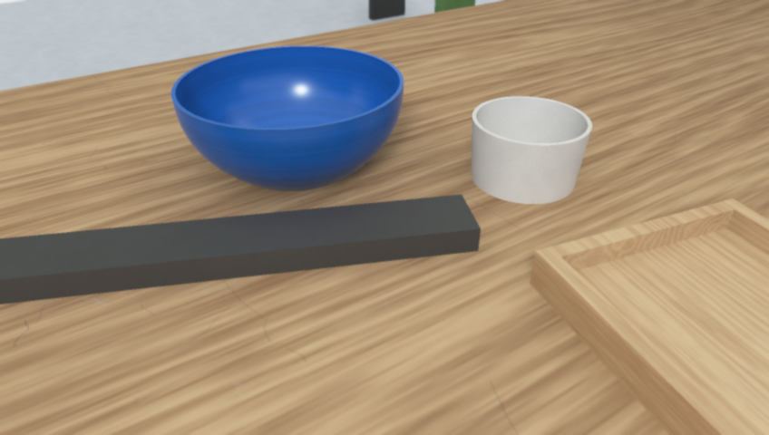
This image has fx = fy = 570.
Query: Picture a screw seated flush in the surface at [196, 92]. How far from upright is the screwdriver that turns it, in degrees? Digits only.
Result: 80
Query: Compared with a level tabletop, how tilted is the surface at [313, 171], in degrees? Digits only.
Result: 61
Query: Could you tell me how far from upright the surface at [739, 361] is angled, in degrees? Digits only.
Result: 90
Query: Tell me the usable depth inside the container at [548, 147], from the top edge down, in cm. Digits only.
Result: 2.5
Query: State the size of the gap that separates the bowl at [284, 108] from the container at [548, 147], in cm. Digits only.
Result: 3.1
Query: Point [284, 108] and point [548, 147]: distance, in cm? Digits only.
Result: 13.9
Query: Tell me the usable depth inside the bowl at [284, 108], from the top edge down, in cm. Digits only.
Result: 3.7
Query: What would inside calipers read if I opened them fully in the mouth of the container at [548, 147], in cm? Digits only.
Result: 4.6
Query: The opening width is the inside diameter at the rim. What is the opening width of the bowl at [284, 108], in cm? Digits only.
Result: 9.6
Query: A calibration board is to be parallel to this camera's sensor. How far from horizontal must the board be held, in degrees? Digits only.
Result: 56
